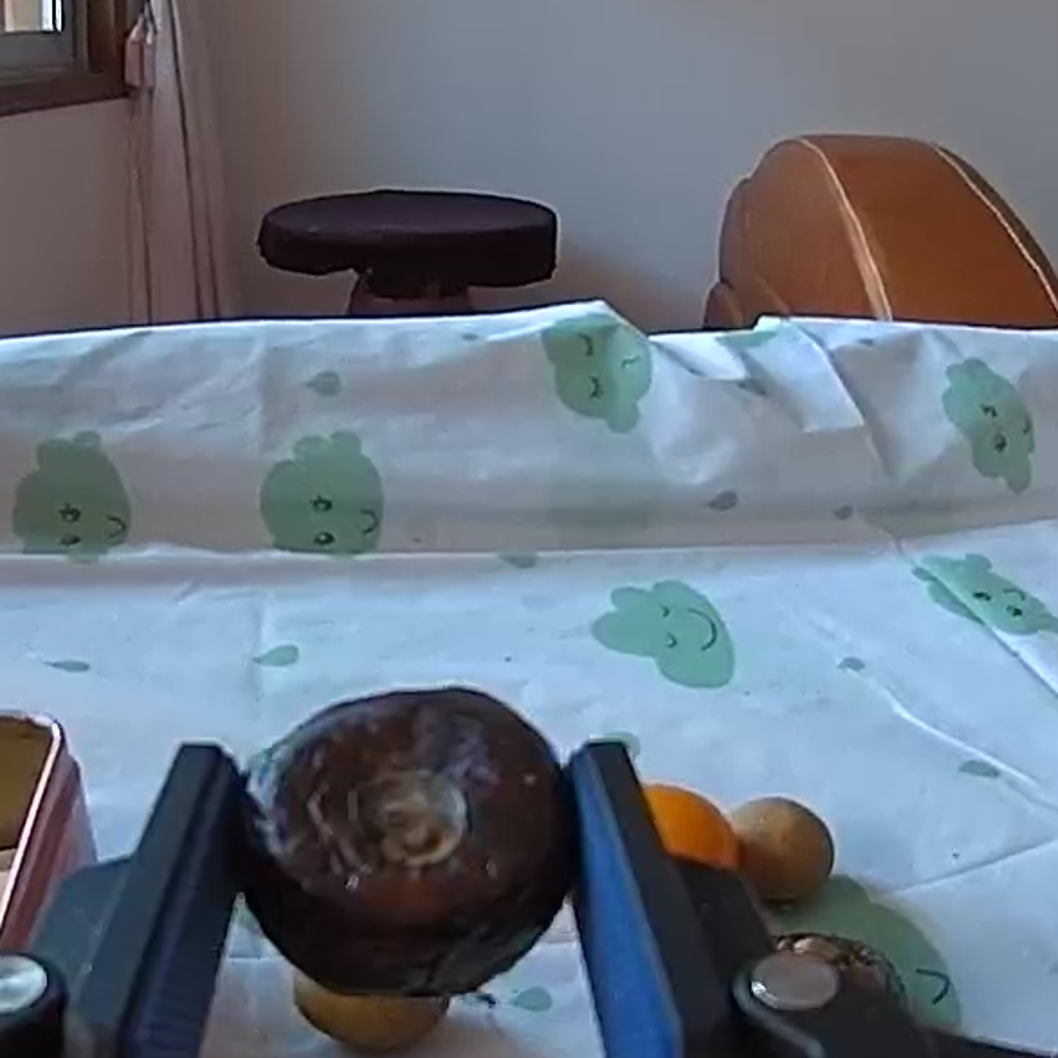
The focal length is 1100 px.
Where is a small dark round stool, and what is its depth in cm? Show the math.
Location: (410, 242)
Opposite edges: (260, 254), (557, 254)
Apparent span = 557 - 260 = 297 px
True span ≈ 57.6 cm
Depth = focal length · true span / apparent span = 1100 · 57.6 / 297 = 213.3 cm
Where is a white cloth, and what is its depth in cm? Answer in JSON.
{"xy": [433, 563], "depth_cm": 38.5}
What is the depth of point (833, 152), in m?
1.422
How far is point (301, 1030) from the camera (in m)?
0.198
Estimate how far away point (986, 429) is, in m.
0.423
